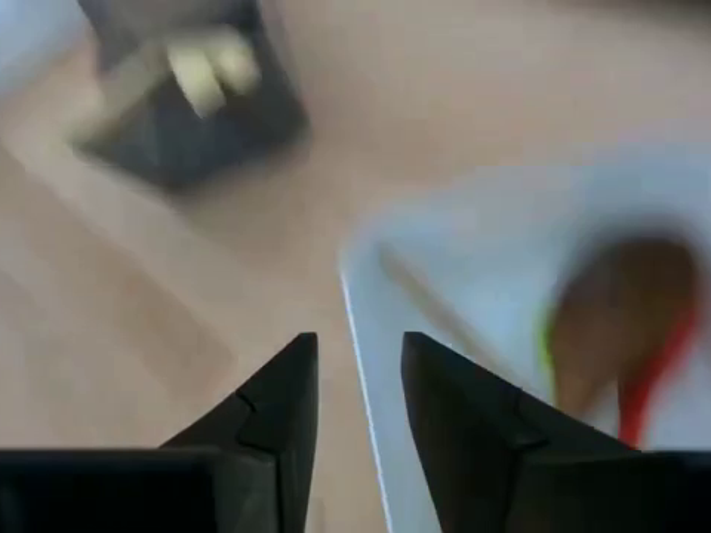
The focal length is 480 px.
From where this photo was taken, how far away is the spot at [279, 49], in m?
Approximately 0.363 meters.
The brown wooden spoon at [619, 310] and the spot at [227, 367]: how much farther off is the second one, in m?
Close to 0.067 meters.
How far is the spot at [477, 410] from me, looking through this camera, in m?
Depth: 0.070 meters.
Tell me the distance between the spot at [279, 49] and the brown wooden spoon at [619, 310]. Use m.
Straight line: 0.292 meters.
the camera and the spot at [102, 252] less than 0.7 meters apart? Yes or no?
yes
